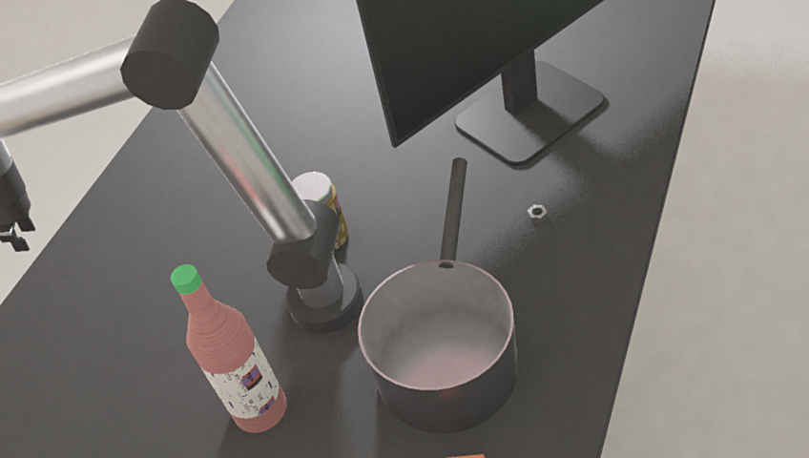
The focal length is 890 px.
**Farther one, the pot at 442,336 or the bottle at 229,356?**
the pot

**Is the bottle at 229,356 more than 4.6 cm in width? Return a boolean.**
true

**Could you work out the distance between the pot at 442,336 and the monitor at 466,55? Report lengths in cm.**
42 cm

